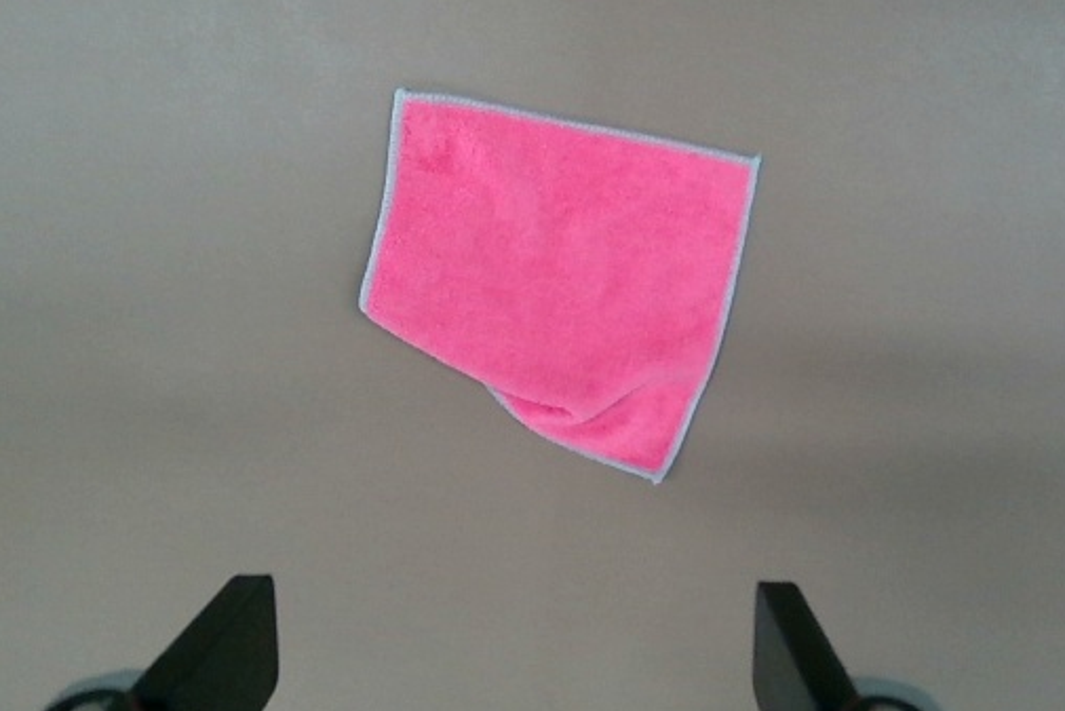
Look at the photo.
1. I need the width of the towel. In centimetres, please. No need to be exact. Tell me briefly.
About 24 cm, judging by the image.
2. What's the camera's distance to the towel? In centimetres, please. No need to be exact. Tell me briefly.
Maybe 55 cm.
